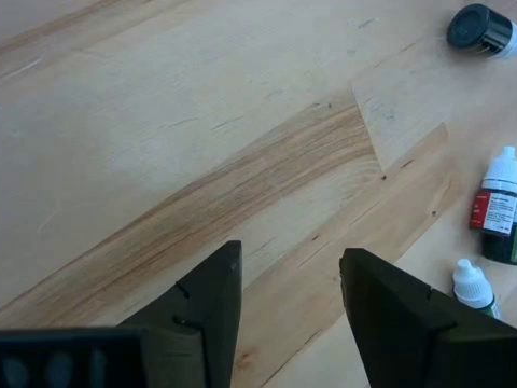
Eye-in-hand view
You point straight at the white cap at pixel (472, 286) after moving 3.8 in right and 1.9 in down.
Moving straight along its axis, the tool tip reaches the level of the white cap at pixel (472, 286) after 2.2 in.
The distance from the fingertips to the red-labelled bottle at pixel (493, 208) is 5.2 in.
